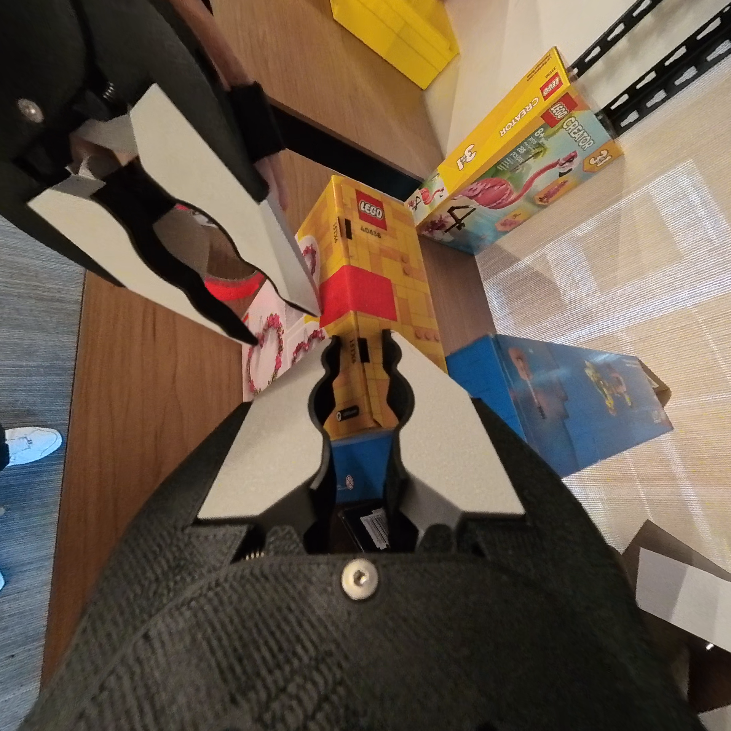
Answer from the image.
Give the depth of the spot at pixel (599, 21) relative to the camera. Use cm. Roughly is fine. 49 cm
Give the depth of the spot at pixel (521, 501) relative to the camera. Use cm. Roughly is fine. 7 cm
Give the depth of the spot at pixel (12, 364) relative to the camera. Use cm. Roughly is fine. 104 cm
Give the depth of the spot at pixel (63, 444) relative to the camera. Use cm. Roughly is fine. 105 cm
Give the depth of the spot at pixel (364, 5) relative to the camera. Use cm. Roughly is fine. 61 cm
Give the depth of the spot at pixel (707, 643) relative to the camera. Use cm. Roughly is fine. 29 cm
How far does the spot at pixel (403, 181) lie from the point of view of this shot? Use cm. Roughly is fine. 63 cm
